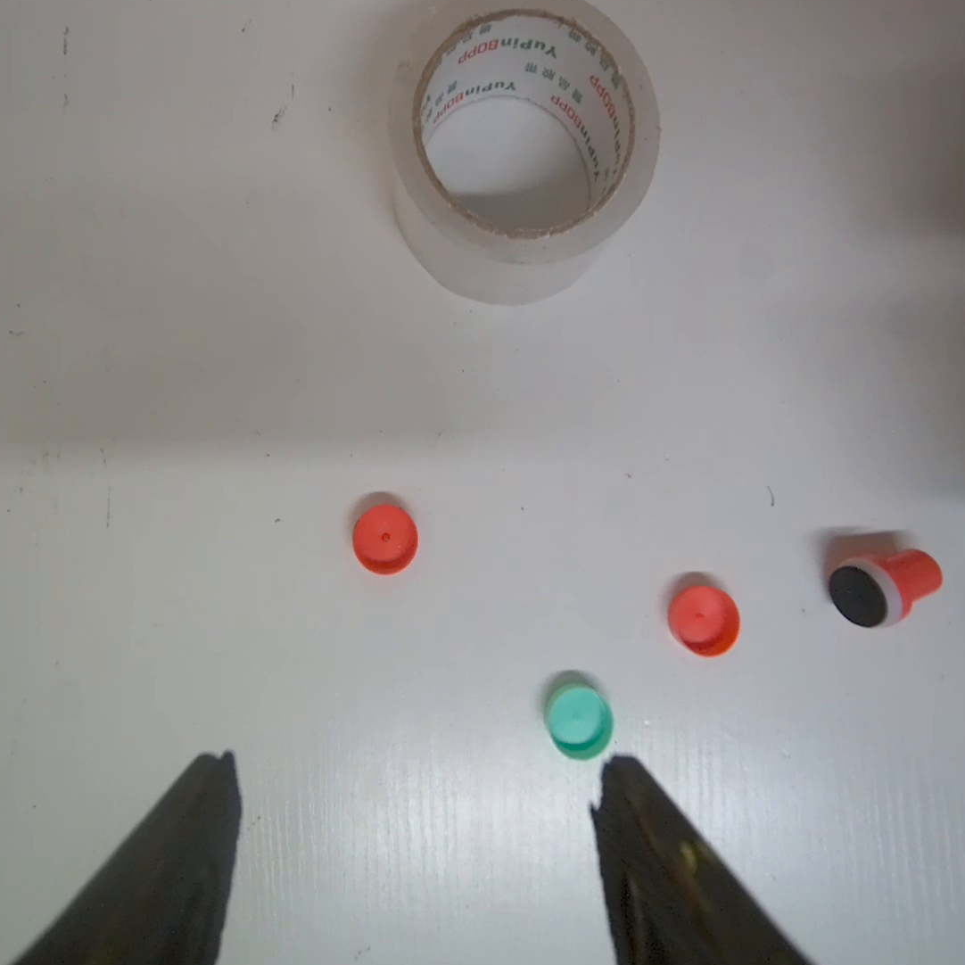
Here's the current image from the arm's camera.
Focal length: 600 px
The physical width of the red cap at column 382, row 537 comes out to 27mm.
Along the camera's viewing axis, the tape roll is 230mm out.
